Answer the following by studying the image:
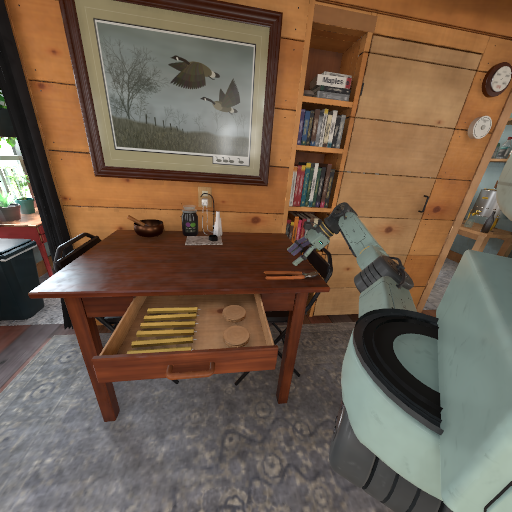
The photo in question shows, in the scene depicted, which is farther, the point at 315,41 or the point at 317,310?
the point at 317,310

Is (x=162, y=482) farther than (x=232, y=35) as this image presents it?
No

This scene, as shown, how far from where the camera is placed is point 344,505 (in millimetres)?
865

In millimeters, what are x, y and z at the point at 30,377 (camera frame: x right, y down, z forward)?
(-1263, 681, 1245)

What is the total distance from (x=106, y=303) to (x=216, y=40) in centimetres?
130.8

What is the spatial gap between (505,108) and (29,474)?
10.252 feet

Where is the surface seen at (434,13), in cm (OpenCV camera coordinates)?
(93.7, -127.4, 116.8)

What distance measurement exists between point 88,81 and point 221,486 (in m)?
1.900

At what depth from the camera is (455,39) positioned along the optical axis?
4.065 ft

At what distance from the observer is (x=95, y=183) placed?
1270 mm

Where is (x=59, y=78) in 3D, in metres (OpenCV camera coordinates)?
(-0.945, -0.853, 1.069)

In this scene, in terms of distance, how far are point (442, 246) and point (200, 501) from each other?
2.221 metres

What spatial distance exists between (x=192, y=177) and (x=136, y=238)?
1.553ft

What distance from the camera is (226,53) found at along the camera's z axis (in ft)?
3.648

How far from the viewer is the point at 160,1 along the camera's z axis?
100.0 cm

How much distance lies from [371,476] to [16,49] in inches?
70.95

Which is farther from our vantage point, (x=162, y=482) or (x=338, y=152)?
(x=338, y=152)

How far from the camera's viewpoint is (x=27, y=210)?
1.903 meters

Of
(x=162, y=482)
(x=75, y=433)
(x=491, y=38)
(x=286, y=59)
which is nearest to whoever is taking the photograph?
(x=162, y=482)

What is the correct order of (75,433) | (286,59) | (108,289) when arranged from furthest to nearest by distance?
(286,59), (75,433), (108,289)

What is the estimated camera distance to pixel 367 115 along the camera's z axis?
1.332m

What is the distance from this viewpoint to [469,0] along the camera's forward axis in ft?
3.828

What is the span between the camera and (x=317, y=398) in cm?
125.1
